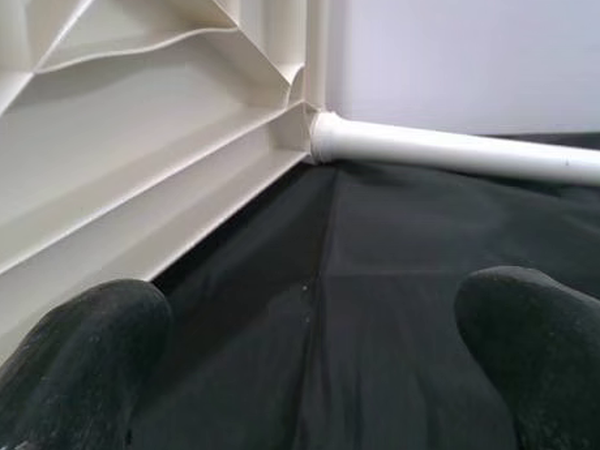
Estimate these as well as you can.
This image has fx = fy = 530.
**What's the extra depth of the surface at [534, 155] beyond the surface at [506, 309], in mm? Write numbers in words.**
Four hundred fifty-nine millimetres

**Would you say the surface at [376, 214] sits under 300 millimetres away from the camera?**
No

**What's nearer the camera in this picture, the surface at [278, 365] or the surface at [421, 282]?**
The surface at [278, 365]

